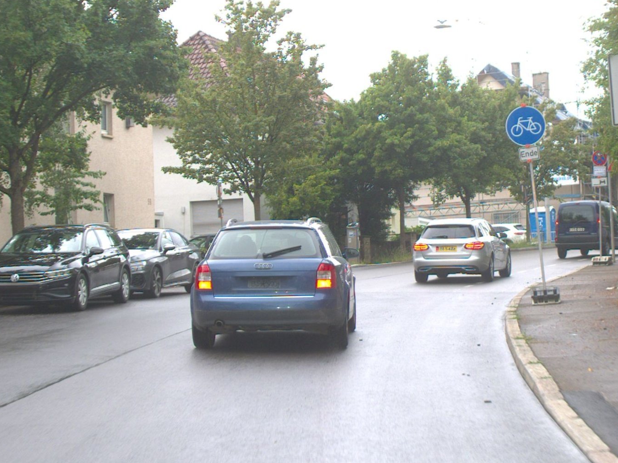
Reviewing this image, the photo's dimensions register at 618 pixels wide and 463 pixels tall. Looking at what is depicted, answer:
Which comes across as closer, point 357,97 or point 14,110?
point 14,110

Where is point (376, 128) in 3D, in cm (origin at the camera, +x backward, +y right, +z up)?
(-5785, 247, 376)

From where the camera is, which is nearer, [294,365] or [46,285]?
[294,365]

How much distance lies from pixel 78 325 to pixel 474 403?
34.2 ft

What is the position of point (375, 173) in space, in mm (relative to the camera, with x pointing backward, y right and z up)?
(-59056, 2480, 2169)

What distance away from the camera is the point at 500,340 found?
1857 cm

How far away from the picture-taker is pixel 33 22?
29.8 metres

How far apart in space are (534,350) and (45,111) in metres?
19.3

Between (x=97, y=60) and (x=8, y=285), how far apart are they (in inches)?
256

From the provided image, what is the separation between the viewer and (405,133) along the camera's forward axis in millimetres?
57259

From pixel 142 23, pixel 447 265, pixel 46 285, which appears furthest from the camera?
pixel 447 265

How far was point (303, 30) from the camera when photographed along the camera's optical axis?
4769 cm

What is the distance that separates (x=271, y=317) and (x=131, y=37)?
54.8 ft

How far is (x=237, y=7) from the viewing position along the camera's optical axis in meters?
48.5

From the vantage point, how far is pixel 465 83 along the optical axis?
65415 mm

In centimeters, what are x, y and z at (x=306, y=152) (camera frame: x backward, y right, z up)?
(-4981, -8, 249)

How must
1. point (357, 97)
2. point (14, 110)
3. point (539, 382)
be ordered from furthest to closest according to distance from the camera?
point (357, 97)
point (14, 110)
point (539, 382)

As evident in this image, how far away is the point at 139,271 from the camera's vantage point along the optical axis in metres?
29.2

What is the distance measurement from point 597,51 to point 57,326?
8287mm

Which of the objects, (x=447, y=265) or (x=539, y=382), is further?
(x=447, y=265)

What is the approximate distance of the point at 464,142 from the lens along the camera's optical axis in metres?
58.1

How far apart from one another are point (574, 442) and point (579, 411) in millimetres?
936

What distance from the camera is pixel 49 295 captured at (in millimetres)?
25776
